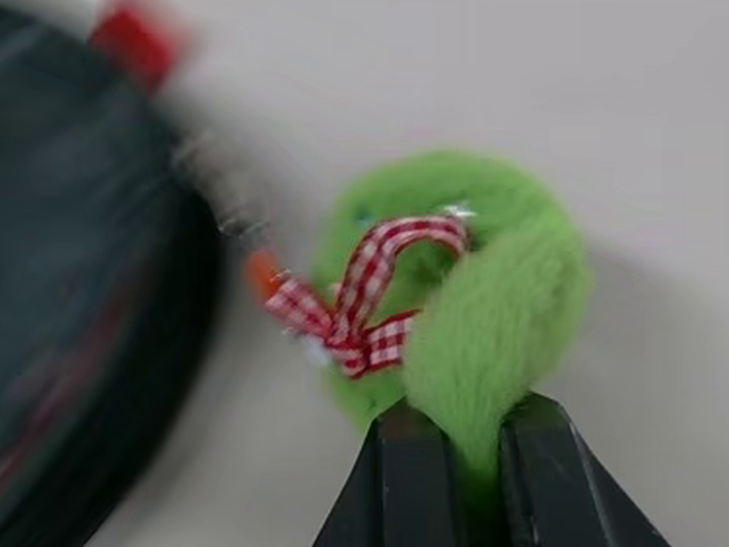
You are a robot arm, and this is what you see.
Guess how far point (201, 444) is from the lens.
a: 69 mm
b: 32 mm
c: 15 mm
d: 149 mm
Answer: d
What's the additional depth of point (78, 540) compared with point (444, 481)?
a: 157 mm
b: 71 mm
Answer: b
How far are point (78, 540) and point (523, 483) from each other?
a: 235 mm
b: 104 mm
c: 156 mm
Answer: b
Which is nearer to us in this shot, point (4, 374) or point (523, 483)?
a: point (4, 374)
b: point (523, 483)
Answer: b
What's the distance from my viewpoint to point (160, 514)?
a: 144 mm
b: 66 mm
Answer: a
